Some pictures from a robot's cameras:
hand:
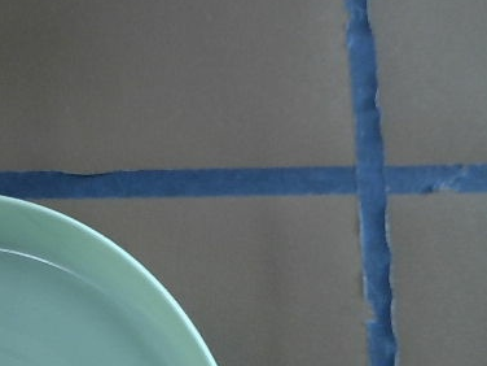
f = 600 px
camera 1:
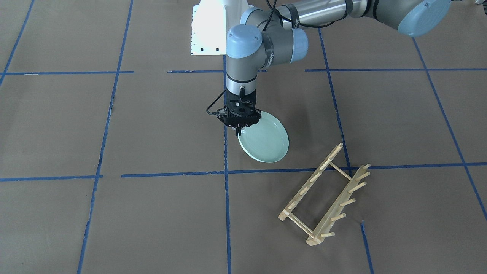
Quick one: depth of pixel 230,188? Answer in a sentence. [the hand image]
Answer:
The z-distance from the camera to pixel 230,188 is 20.3 centimetres.
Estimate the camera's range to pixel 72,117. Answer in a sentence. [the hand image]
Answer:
Measured from the camera, pixel 72,117 is 20.6 centimetres away.
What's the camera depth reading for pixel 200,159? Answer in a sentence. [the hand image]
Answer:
Along the camera's viewing axis, pixel 200,159 is 20.5 centimetres out.
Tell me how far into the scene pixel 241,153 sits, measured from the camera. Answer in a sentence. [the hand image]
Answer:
The range from the camera to pixel 241,153 is 20.6 centimetres.
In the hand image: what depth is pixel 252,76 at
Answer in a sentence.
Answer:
Pixel 252,76 lies at roughly 21.4 centimetres from the camera.
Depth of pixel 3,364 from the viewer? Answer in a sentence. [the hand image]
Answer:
Pixel 3,364 lies at roughly 17.8 centimetres from the camera.
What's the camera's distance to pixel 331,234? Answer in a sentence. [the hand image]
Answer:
In camera coordinates, pixel 331,234 has a depth of 20.1 centimetres.
